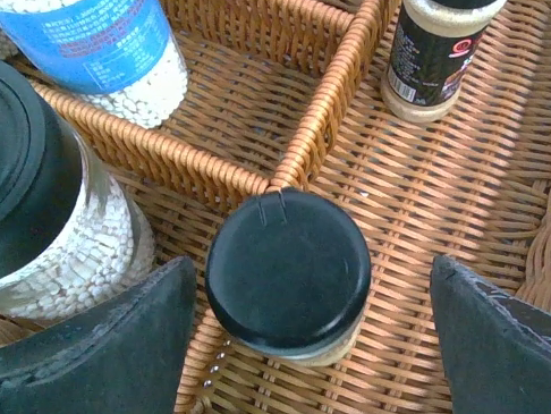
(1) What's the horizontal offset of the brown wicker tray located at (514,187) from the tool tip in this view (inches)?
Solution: right by 3.8 in
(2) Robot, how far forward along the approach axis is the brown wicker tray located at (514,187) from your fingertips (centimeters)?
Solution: 7.7 cm
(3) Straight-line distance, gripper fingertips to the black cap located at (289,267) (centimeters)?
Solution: 3.4 cm
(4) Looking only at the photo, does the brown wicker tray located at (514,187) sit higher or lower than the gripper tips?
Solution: higher
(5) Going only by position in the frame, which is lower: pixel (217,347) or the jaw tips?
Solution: pixel (217,347)
